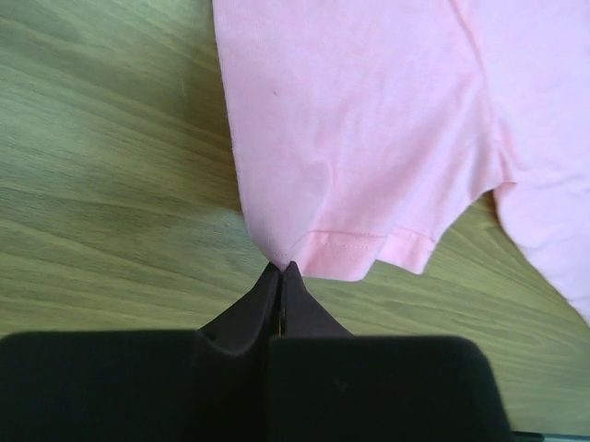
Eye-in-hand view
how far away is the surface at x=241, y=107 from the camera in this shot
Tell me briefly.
0.158 metres from the camera.
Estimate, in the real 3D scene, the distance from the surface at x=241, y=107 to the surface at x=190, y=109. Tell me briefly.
I get 0.022 metres.
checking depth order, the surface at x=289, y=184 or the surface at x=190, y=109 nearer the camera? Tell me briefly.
It's the surface at x=190, y=109.
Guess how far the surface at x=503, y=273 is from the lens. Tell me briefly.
It's about 0.272 metres away.
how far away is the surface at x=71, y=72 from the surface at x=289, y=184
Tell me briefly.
Approximately 0.099 metres.
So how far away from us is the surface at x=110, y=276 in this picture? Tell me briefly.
About 0.171 metres.
